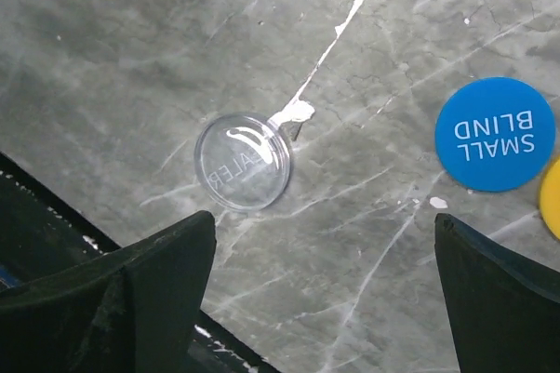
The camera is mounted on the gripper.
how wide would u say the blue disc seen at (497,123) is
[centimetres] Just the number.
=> 5.0
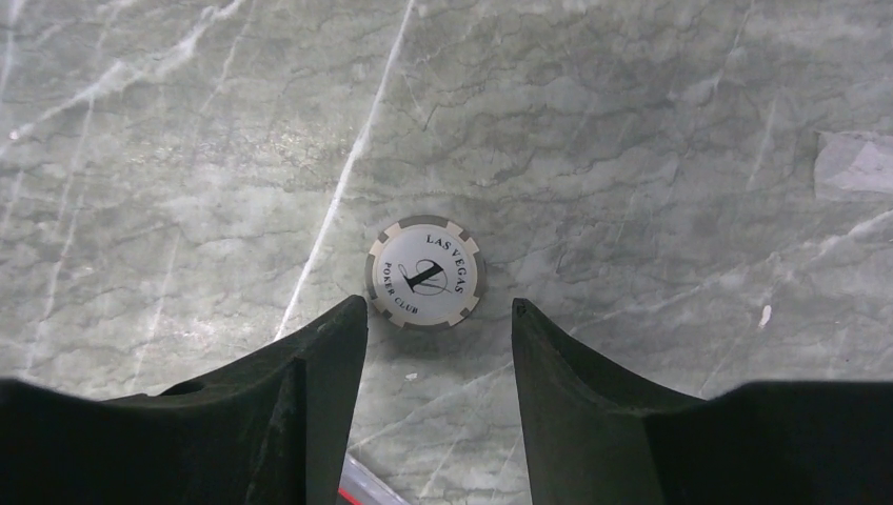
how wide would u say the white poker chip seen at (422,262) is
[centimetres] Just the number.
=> 4.0
